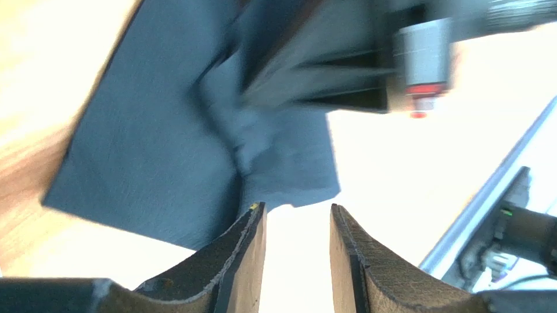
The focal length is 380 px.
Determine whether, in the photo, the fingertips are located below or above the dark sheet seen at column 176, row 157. The fingertips appear below the dark sheet seen at column 176, row 157 in the photo.
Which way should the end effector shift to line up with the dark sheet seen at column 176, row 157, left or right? Confirmed: left.
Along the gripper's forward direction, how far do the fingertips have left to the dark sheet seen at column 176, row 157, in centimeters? Roughly 4.2 centimeters ahead of the tips.
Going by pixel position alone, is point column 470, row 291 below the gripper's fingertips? Yes.
